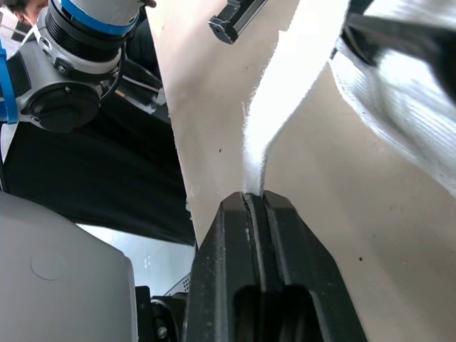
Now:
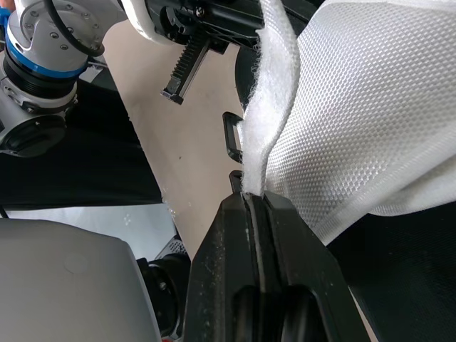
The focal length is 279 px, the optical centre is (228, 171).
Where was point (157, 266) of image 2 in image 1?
[161, 304]
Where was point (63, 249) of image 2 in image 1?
[43, 240]
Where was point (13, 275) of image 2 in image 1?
out of view
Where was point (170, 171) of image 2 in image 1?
[204, 168]
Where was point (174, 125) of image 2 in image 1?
[221, 112]
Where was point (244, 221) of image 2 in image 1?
on the gripper
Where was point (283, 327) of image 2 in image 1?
on the gripper
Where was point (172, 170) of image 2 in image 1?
[207, 167]
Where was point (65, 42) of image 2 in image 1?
out of view
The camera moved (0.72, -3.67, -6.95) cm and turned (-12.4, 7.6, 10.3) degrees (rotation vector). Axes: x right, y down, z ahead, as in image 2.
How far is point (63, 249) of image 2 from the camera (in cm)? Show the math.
Match in image 1: (43, 240)
Lens distortion: small
Corrected for the turn = (43, 240) rotated by (12.4, -7.6, -10.3) degrees = (6, 219)
Disparity in x = 6 - 63 = -57 px
Pixels from centre = 6 - 228 = -222 px
Depth = (focal length × move right - pixels from centre × move ahead) / disparity = (279 × 0.72 - (-222) × (-6.95)) / (-57) = (200.88 - 1542.9) / (-57) = -1342.02 / (-57) = 23.5 cm
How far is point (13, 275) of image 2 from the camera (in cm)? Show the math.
Match in image 1: out of view, so can't triangulate
Estimated depth ≈ 20.2 cm
